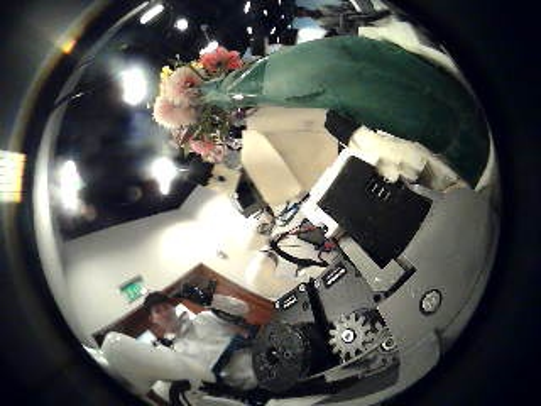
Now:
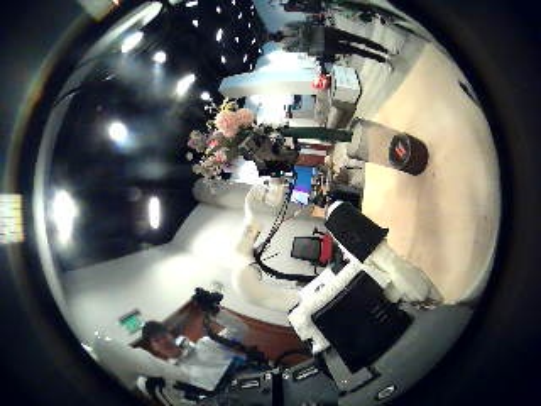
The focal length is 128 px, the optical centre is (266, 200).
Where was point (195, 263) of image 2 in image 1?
[201, 231]
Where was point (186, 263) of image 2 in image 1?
[193, 231]
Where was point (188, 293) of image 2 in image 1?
[192, 261]
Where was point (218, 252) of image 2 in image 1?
[226, 223]
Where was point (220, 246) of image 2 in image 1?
[228, 217]
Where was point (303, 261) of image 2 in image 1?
[307, 243]
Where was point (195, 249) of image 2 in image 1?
[202, 218]
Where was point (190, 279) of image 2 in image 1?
[195, 248]
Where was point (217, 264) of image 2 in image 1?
[223, 235]
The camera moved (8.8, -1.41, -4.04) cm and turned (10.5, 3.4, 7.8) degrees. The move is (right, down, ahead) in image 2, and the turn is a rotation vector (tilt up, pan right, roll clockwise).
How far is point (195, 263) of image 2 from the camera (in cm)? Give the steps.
In image 1: (201, 231)
Lens distortion: too large to triangulate
Depth by eye ≈ 190.5 cm
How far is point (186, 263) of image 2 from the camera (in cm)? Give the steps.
In image 1: (193, 231)
Lens distortion: too large to triangulate
Depth by eye ≈ 187.2 cm
